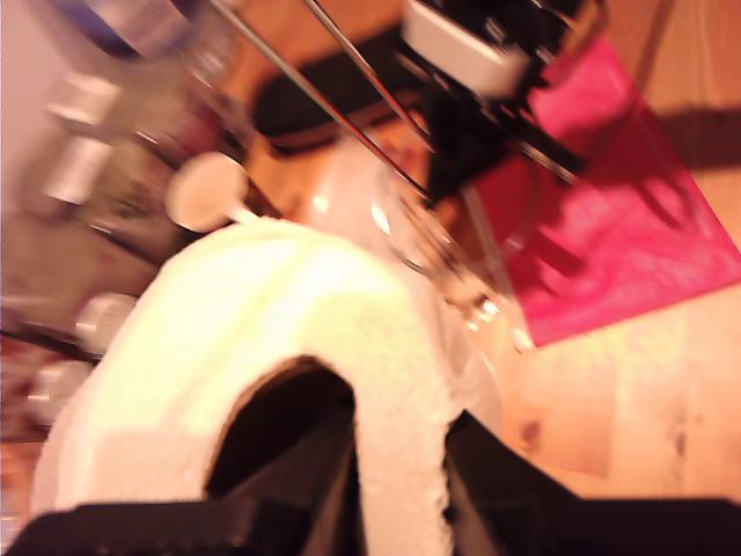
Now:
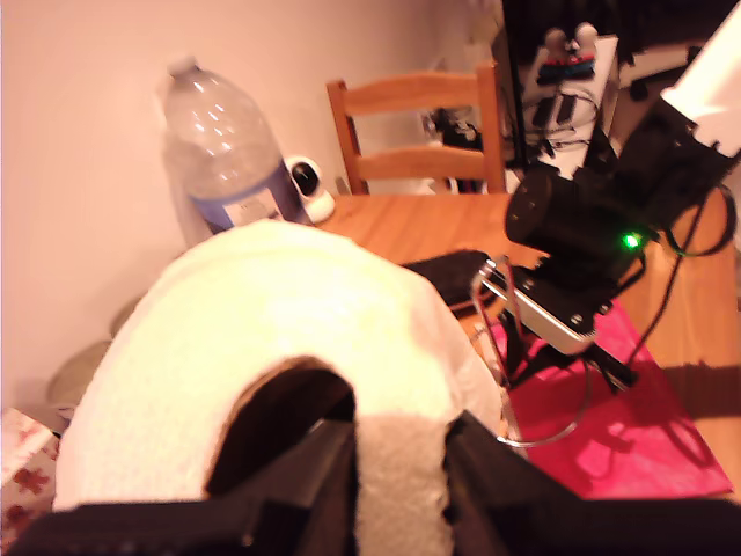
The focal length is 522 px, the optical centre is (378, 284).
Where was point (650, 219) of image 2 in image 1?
moved
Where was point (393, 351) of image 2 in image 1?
moved
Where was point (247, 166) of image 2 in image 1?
out of view
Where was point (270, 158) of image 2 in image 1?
out of view
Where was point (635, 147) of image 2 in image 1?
moved
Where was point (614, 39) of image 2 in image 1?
out of view
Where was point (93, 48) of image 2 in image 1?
out of view
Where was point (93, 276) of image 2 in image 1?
out of view
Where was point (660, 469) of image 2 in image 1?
[663, 264]
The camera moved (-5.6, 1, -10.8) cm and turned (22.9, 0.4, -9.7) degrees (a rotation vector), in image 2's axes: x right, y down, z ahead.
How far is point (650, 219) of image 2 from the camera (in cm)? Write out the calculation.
Same point in image 1: it moved, so can't triangulate
Depth by eye ~ 41.0 cm
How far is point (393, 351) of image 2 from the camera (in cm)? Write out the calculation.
Same point in image 1: it moved, so can't triangulate
Depth by eye ~ 10.1 cm
